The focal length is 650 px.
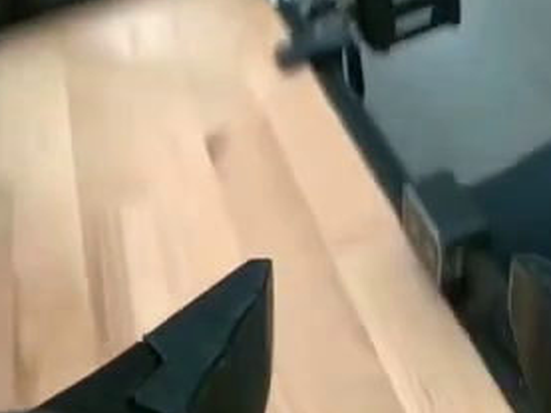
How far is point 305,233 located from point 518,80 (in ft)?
4.421

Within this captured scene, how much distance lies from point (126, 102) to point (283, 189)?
174mm

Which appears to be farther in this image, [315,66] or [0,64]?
[0,64]

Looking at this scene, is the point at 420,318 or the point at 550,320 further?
the point at 420,318

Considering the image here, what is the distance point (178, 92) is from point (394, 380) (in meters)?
0.290

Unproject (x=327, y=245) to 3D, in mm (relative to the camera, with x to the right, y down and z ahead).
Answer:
(31, 22, 375)

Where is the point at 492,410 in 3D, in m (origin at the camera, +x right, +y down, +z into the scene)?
(0.099, 0.093, 0.292)

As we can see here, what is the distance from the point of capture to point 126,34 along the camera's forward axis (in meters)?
0.576

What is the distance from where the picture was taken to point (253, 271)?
102 mm

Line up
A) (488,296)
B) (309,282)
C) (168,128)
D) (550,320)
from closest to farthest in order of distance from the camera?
(550,320)
(488,296)
(309,282)
(168,128)

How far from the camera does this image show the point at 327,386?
322 mm

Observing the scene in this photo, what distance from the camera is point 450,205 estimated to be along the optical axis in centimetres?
30.3

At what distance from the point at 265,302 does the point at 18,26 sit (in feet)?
2.039

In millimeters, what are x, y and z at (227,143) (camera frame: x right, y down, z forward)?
(-32, -44, 453)

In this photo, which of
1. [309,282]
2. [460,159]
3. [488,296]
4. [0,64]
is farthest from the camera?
[460,159]

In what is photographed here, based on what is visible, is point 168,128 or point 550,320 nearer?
point 550,320

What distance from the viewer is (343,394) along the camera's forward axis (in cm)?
31.7

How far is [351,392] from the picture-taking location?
0.316 meters

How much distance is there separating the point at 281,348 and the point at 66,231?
0.180m

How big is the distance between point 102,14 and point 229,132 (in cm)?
23.6

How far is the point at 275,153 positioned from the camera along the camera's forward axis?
0.435 metres

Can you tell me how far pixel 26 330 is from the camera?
15.56 inches

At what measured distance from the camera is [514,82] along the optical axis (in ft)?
5.095
